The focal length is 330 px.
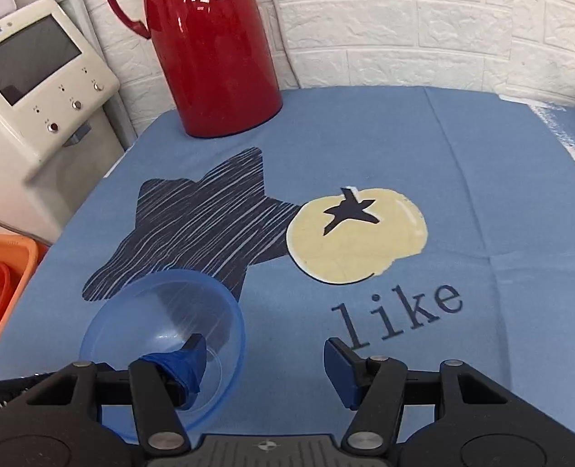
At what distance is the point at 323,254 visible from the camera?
238 millimetres

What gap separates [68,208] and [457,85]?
0.606 metres

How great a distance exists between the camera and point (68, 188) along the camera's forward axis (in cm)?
44.8

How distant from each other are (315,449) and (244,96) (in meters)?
0.383

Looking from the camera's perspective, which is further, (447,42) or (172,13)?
(447,42)

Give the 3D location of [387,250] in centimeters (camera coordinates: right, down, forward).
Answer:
(7.0, 1.1, 23.1)

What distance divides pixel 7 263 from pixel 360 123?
25.70 inches

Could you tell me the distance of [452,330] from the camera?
180 mm

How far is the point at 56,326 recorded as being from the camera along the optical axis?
0.231 m

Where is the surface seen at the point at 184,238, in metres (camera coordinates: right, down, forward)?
(-0.086, 0.004, 0.276)

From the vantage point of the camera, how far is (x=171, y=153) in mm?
390

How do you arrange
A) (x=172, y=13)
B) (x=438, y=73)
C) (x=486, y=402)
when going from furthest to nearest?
(x=438, y=73) > (x=172, y=13) > (x=486, y=402)

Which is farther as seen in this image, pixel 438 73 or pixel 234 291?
pixel 438 73

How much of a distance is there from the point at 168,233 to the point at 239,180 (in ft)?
0.278

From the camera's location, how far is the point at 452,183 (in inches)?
10.59

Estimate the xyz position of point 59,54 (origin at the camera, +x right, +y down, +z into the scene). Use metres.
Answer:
(-0.321, -0.269, 0.359)

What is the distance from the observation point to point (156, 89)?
491mm

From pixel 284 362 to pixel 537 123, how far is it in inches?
16.06

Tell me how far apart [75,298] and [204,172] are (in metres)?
0.180

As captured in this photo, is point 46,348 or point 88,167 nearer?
point 46,348

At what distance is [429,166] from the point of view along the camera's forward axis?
290 mm

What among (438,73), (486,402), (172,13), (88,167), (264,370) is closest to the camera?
(486,402)

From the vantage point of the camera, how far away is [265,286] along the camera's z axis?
0.747ft
